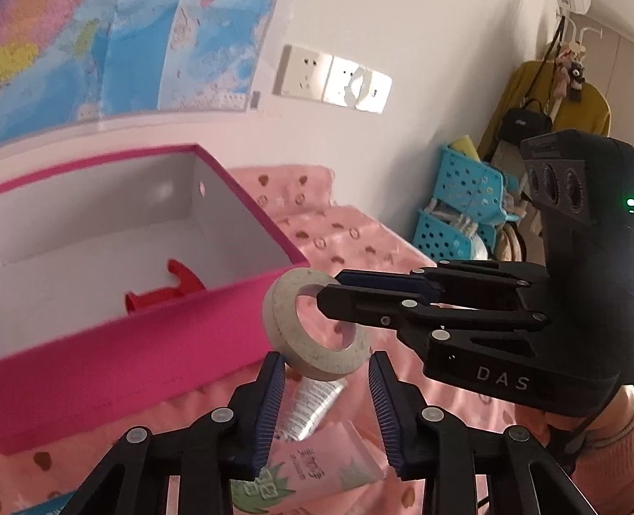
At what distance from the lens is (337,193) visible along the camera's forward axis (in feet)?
2.01

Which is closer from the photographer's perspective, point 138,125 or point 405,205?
point 138,125

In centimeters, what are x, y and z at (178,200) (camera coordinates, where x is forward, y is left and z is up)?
(34.4, 17.7, 7.6)

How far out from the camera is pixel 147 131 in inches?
11.79

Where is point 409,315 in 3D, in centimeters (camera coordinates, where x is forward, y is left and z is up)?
(11.8, -3.9, -2.4)

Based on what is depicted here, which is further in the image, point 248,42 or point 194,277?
point 248,42

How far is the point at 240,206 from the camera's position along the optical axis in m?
0.26

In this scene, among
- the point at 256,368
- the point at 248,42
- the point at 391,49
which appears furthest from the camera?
the point at 391,49

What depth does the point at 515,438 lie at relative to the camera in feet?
0.18

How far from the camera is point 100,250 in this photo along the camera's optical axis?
276mm

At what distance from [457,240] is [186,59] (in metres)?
0.80

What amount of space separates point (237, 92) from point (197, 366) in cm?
34.5

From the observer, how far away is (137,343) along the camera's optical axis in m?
0.13

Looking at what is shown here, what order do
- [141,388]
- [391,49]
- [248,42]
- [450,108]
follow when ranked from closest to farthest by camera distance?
[141,388]
[248,42]
[391,49]
[450,108]

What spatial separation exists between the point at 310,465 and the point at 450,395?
0.17m

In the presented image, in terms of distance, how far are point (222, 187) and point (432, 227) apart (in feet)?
2.38

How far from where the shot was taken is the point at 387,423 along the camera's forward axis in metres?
0.08

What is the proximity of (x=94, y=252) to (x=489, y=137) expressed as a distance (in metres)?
1.24

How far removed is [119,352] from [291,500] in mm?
124

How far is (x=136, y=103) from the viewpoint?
265 millimetres

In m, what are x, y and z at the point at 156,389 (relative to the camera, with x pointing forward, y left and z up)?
(0.167, 0.113, -0.089)

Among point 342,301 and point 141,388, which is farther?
point 141,388

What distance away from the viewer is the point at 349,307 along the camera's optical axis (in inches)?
5.26
